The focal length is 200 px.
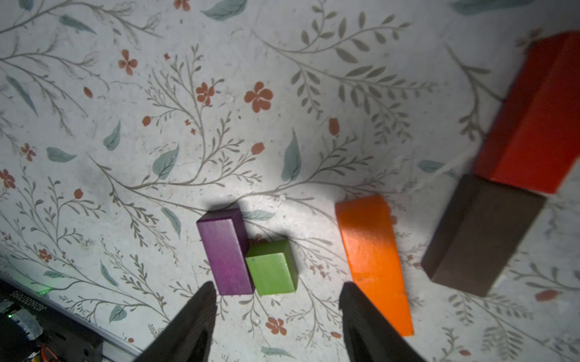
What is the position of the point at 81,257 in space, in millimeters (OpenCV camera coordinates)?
(-194, 73, 197)

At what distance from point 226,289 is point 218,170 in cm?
8.2

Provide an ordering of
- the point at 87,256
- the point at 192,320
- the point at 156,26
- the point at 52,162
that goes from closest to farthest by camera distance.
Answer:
the point at 192,320 < the point at 156,26 < the point at 52,162 < the point at 87,256

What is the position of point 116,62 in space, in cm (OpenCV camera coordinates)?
(-11.1, -7.2, 13.6)

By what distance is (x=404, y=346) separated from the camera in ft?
0.197

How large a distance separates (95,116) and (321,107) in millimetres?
164

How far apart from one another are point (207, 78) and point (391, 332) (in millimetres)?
146

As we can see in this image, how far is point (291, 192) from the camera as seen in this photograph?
13.6 centimetres

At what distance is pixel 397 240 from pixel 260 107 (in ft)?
0.387

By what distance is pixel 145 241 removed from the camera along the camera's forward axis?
0.175m

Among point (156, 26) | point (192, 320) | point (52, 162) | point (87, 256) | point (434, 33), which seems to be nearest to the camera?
point (192, 320)

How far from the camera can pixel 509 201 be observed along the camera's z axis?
0.100m

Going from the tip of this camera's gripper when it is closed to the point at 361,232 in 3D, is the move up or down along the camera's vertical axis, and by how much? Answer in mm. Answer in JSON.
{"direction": "up", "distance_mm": 20}

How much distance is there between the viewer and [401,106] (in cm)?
11.0

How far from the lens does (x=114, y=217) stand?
0.175 meters

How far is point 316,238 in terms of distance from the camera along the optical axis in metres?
0.142

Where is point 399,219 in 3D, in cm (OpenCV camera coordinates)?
(7.4, 2.5, 12.7)

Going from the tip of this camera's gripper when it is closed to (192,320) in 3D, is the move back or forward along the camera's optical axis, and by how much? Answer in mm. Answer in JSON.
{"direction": "back", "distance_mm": 24}

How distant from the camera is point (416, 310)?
0.464ft

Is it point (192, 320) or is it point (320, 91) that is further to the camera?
point (320, 91)

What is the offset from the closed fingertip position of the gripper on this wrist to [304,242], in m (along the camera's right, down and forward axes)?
(0.015, -0.007, 0.050)

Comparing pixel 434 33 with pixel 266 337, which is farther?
pixel 266 337

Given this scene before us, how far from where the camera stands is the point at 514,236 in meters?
0.104

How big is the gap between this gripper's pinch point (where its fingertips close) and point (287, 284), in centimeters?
4.8

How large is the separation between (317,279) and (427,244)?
0.250 ft

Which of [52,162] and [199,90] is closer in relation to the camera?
[199,90]

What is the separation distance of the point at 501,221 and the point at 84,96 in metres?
0.271
